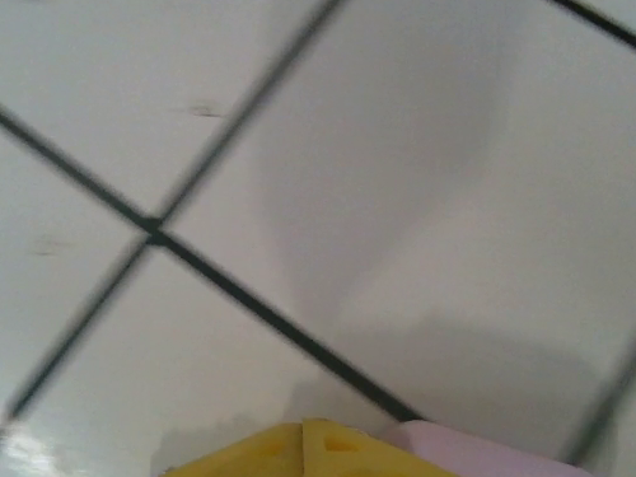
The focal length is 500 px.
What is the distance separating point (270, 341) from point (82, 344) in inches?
1.61

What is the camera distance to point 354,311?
0.352 feet

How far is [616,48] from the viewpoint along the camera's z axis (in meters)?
0.121

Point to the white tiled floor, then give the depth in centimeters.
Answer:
(78,272), 10.8 centimeters

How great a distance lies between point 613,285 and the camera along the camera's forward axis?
0.109m

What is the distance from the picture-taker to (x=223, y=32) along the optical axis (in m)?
0.121

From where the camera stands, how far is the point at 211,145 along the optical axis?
0.115 m

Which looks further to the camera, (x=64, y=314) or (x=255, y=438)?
(x=64, y=314)

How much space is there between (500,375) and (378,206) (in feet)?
0.144

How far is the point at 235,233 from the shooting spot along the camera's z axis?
0.363 feet

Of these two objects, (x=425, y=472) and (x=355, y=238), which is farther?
(x=355, y=238)

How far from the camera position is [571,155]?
4.54 inches

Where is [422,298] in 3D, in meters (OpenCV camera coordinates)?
(0.022, 0.013, 0.108)

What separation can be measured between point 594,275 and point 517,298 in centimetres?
1.8

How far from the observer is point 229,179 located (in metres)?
0.113

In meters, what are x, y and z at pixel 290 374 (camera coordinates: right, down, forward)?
(-0.006, 0.029, 0.104)

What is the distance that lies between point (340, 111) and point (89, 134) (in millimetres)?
58
